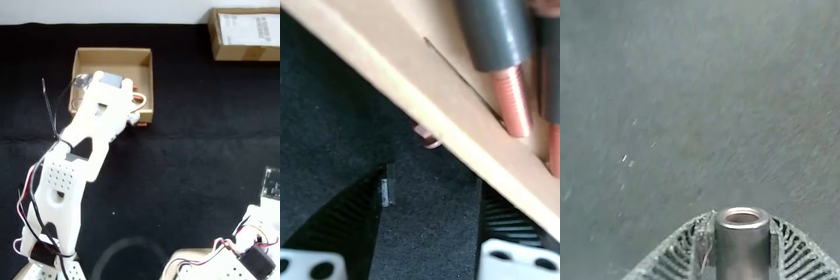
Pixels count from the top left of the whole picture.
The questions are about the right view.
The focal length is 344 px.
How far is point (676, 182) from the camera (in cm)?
18.2
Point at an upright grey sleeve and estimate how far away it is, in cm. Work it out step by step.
Position in the image: (741, 270)
Endpoints: (715, 265), (770, 265)
Size in pixels = 770 - 715 = 55 px
Real size: about 2.0 cm
Depth = focal length * real size / size in pixels = 344 * 2.0 / 55 = 12.5 cm
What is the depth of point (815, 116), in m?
0.226
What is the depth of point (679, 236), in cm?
11.4
